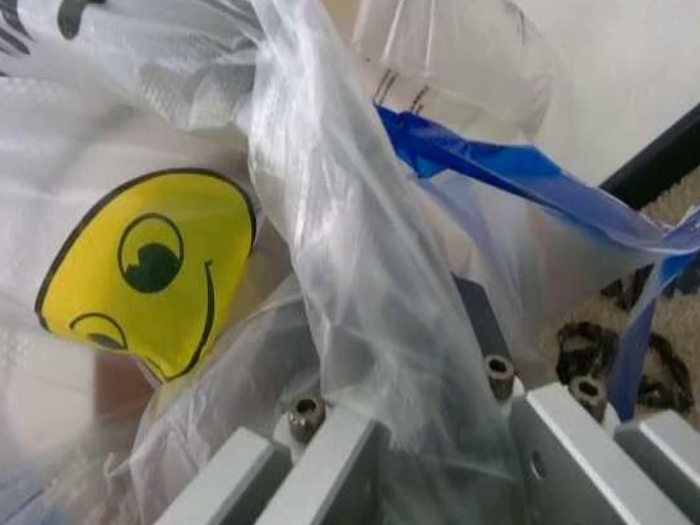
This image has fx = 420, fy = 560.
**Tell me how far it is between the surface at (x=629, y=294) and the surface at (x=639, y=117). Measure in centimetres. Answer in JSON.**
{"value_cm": 12.4}

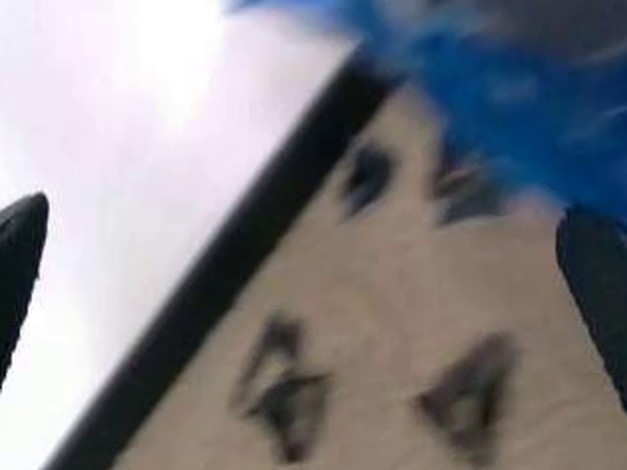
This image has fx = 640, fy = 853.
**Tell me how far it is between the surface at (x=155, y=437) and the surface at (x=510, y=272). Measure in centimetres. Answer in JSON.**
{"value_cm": 30.5}

